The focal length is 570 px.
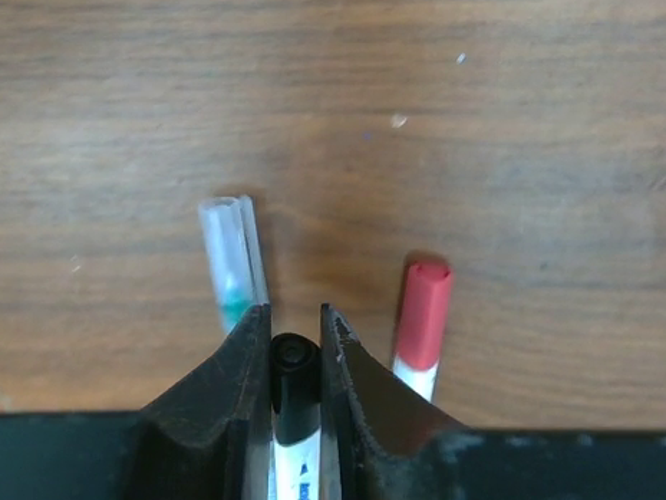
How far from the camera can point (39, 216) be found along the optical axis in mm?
165

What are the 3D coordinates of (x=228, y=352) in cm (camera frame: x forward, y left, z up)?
(10.7, 2.0, -2.0)

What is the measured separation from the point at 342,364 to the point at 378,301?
67mm

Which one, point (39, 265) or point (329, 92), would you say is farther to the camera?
point (39, 265)

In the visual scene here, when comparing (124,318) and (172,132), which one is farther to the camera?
(124,318)

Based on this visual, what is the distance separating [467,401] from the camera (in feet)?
0.60

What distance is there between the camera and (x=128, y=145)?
0.507 ft

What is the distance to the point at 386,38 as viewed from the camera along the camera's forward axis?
0.457 feet

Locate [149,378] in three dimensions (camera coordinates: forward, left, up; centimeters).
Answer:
(18.8, 6.2, -4.4)

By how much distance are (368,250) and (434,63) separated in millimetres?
53

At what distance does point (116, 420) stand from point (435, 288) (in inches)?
5.04

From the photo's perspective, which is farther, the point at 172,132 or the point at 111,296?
the point at 111,296

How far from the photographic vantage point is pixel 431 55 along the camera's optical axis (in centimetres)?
14.0

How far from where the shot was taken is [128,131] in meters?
0.15

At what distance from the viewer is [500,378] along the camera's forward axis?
0.583 ft

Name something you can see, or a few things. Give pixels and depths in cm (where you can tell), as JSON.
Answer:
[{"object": "red-capped white pen", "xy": [419, 318], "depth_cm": 16.1}, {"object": "clear cap", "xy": [228, 266]}]

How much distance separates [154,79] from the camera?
0.481 ft

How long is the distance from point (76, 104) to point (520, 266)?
5.16 inches
